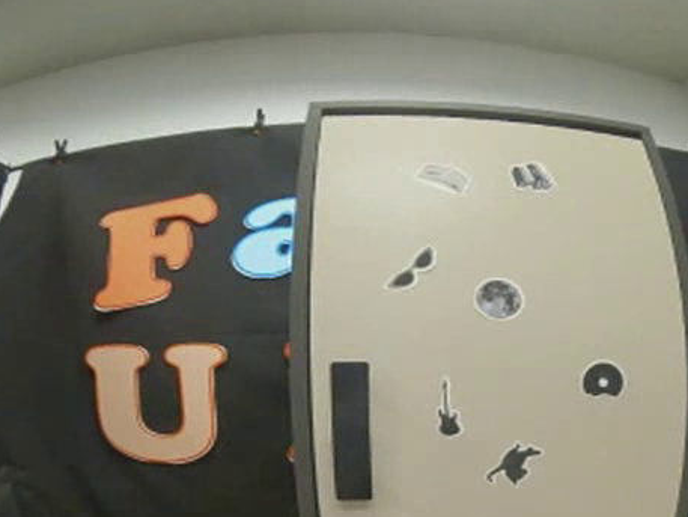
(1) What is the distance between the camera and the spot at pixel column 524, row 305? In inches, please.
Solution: 15.7 inches
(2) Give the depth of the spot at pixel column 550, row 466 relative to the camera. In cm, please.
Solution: 34.9 centimetres
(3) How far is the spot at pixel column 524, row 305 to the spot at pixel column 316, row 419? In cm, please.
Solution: 22.6 centimetres
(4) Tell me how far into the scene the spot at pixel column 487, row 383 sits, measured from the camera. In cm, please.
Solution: 38.1 centimetres
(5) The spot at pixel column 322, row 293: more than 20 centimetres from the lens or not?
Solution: yes
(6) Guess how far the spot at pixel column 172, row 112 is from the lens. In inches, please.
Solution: 44.8 inches
